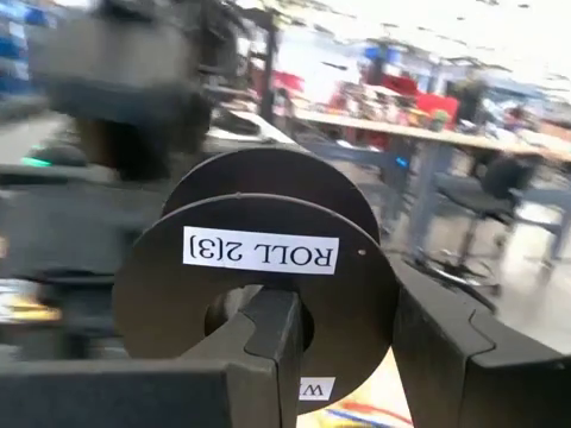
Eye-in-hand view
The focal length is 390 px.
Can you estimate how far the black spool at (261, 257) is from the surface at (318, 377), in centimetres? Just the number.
3.8
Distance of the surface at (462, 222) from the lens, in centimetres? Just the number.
363.1
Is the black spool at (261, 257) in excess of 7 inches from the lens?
no
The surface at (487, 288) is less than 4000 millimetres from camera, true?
yes
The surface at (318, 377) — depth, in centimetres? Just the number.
10.0
